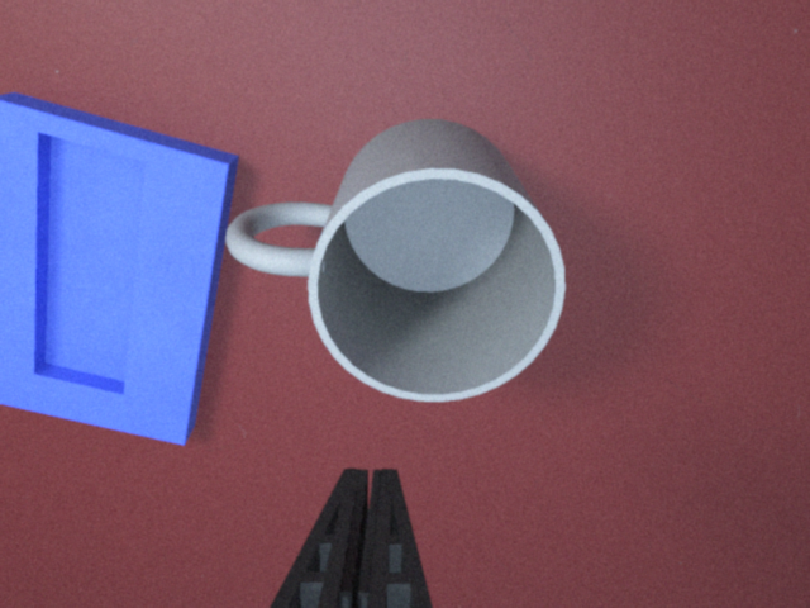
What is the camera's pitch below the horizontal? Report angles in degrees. 64
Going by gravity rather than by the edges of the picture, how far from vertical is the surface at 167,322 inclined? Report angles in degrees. 90
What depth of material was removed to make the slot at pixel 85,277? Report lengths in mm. 10
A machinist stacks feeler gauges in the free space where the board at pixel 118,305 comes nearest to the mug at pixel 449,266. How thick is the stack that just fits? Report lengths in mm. 21
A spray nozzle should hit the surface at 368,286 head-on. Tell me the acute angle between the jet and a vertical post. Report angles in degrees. 90
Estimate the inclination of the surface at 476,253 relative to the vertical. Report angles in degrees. 90
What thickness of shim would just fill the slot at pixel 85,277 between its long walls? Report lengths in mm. 44
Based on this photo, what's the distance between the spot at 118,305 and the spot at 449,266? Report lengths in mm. 164
